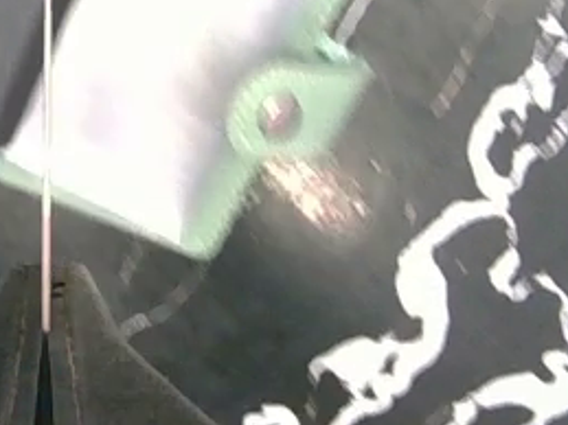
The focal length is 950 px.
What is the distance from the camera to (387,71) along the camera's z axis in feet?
0.773

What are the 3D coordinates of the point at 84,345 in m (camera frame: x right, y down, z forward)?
(-0.022, 0.015, 0.105)

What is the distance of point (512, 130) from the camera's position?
246 millimetres

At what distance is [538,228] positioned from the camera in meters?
0.258

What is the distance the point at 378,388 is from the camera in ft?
0.893

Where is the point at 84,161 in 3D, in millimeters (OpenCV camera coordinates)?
(-48, -12, 225)

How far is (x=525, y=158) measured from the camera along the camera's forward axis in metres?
0.250

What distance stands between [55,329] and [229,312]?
0.147 metres

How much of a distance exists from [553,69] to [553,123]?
0.014 m

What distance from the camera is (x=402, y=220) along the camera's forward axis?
252mm

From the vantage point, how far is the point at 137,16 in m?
0.212

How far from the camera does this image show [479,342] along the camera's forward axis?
270 mm

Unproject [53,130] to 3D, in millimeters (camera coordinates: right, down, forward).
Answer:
(-55, -20, 221)

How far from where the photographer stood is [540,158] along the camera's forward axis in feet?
0.821
